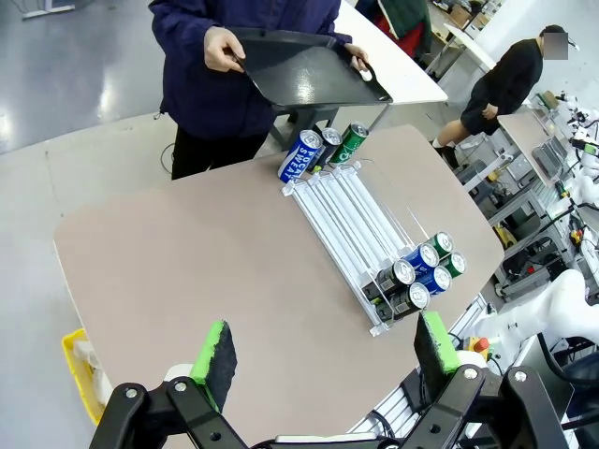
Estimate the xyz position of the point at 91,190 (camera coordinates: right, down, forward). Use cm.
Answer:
(-102.8, -19.3, 145.6)

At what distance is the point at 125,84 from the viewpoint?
184.8 cm

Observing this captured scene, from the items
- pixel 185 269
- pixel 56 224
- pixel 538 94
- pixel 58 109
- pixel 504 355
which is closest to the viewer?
pixel 185 269

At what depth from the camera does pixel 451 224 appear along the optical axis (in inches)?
38.56

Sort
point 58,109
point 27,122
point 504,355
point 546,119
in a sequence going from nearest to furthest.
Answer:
point 504,355 < point 27,122 < point 58,109 < point 546,119

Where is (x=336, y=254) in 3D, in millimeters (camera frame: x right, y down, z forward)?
(81, 55, 726)

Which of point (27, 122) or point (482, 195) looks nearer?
point (27, 122)

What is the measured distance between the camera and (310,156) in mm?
705

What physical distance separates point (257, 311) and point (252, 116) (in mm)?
544

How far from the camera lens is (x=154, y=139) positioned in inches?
68.98

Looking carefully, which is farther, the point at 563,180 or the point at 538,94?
the point at 538,94

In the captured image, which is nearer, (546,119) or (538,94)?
(546,119)

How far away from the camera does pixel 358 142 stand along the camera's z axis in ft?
2.585

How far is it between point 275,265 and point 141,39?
93.79 inches

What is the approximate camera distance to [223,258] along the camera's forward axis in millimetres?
623

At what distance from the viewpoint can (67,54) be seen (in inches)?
68.94

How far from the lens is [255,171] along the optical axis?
29.65 inches

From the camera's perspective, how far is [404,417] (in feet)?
2.505

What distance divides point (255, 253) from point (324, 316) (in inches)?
7.21

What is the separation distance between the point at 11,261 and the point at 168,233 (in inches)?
46.25

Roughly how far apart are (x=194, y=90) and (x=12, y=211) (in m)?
1.236

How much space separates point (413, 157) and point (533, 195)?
1.373m

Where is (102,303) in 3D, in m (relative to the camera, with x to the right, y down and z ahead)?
(-0.327, 0.124, 0.490)
